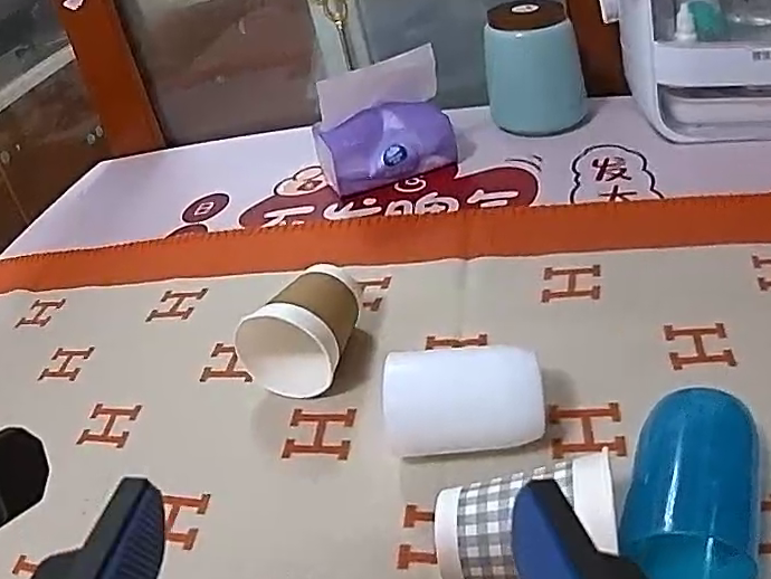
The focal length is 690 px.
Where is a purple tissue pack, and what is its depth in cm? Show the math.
Location: (381, 144)
Endpoints: (318, 162), (450, 124)
Apparent span = sqrt((450 - 318)^2 + (162 - 124)^2) = 137 px
True span ≈ 14.4 cm
Distance = focal length * true span / apparent span = 690 * 14.4 / 137 = 72.5 cm
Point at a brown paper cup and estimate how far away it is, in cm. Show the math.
Location: (294, 341)
Endpoints: (255, 377), (359, 296)
Apparent span = sqrt((359 - 255)^2 + (377 - 296)^2) = 132 px
True span ≈ 9.5 cm
Distance = focal length * true span / apparent span = 690 * 9.5 / 132 = 49.7 cm
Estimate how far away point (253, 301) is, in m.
0.594
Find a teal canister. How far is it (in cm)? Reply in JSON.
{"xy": [531, 44], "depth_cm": 66.1}
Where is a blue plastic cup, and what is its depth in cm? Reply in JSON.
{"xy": [692, 497], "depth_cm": 27.4}
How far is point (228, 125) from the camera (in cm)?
97.2
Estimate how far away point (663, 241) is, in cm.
52.3
